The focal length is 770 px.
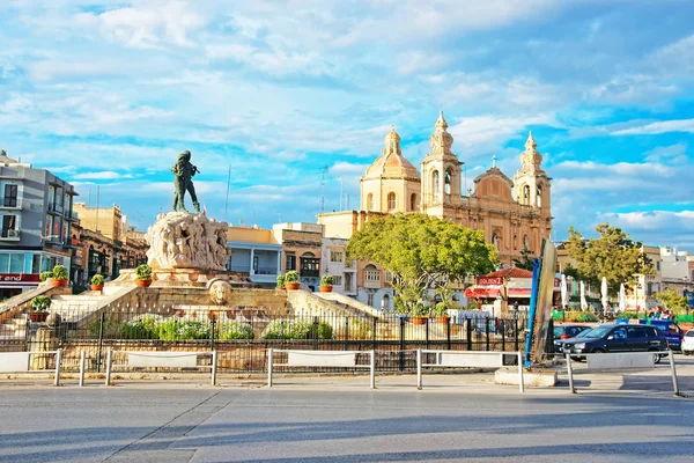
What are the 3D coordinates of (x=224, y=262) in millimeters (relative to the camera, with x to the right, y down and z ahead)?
(-5216, 1310, 33125)

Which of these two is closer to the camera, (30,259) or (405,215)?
(30,259)

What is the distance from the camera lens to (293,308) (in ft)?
102

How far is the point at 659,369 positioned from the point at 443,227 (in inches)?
1347

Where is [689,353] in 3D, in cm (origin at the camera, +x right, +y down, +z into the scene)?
(1289, 459, 2912)

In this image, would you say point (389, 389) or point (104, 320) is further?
point (104, 320)

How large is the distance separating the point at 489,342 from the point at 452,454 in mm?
13401

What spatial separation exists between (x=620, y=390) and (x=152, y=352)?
9.99 m

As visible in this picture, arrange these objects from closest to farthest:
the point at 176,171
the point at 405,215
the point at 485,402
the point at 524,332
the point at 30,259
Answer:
the point at 485,402 < the point at 524,332 < the point at 176,171 < the point at 30,259 < the point at 405,215

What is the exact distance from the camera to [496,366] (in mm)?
16078

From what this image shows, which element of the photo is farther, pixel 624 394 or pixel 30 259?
pixel 30 259

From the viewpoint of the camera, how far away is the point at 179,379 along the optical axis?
17.5 metres

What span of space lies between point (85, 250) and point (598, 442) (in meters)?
61.6

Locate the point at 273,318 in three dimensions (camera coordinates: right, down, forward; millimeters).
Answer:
(-2393, 2846, 25250)

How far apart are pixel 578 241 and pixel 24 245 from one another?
4784cm

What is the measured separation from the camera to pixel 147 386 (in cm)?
1616

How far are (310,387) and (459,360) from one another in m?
3.18

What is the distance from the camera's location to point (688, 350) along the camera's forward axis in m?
28.8

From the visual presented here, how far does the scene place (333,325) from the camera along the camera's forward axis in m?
26.0

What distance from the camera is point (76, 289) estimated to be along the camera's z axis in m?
47.2

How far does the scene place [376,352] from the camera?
1894 cm

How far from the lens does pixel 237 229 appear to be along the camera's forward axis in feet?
225

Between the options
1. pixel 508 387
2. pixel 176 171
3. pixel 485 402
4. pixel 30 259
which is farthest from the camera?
pixel 30 259
